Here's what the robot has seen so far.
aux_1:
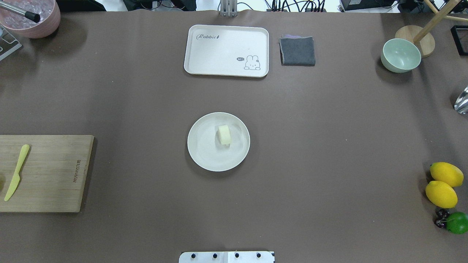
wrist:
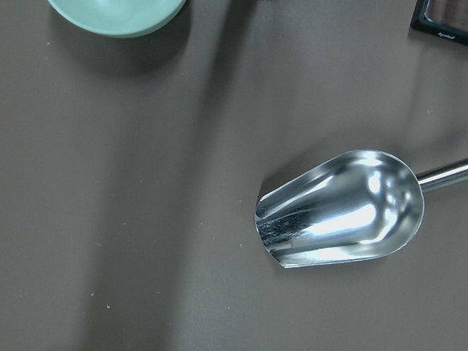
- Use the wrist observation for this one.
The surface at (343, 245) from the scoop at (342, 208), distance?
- 3.5 cm
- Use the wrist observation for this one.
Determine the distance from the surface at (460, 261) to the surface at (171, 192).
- 29.2 cm
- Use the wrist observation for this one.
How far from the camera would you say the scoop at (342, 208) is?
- 34.6 cm
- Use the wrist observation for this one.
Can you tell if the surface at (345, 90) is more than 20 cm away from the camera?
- yes
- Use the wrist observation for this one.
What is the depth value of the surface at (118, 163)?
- 36.3 cm
